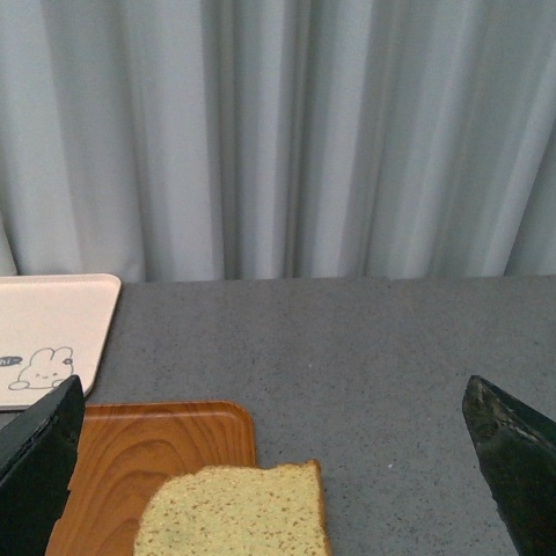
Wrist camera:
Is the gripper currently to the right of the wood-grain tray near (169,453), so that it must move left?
yes

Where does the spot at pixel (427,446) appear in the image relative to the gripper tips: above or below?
The spot at pixel (427,446) appears below the gripper tips in the image.

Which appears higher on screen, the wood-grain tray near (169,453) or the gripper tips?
In the camera image, the gripper tips appear higher than the wood-grain tray near (169,453).

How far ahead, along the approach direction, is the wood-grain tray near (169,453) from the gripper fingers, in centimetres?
Something like 21.9 centimetres.

